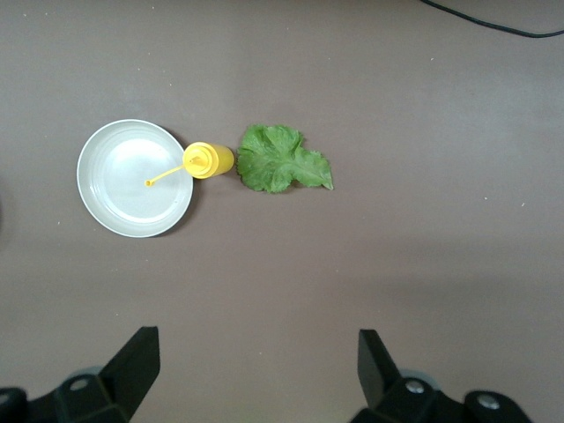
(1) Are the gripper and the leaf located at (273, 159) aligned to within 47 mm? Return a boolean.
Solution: False
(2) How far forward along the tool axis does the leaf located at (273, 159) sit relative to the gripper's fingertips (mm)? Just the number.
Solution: 422
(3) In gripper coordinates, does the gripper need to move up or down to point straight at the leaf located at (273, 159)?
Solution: up
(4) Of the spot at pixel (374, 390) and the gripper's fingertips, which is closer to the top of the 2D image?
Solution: The gripper's fingertips
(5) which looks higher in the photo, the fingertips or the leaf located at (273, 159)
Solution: The leaf located at (273, 159)
